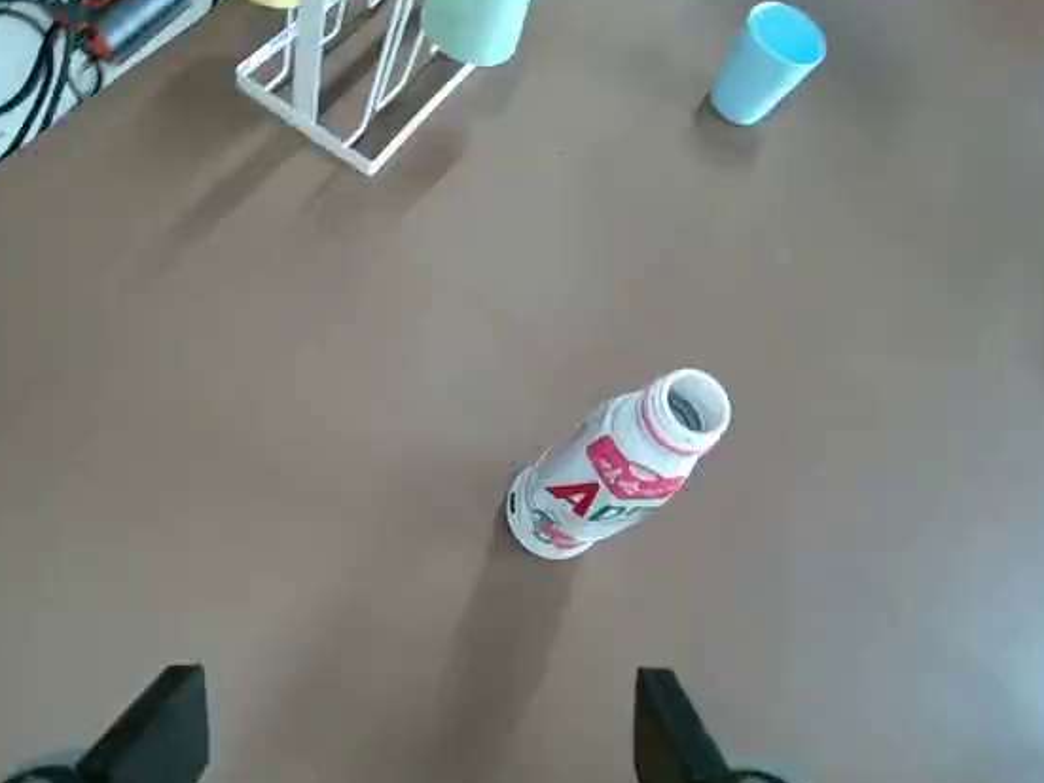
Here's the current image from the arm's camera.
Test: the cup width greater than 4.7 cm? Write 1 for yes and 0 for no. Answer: 1
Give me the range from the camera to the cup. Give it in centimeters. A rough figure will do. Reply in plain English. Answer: That's 64 cm.
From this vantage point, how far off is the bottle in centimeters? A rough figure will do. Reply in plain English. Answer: It's 37 cm away.
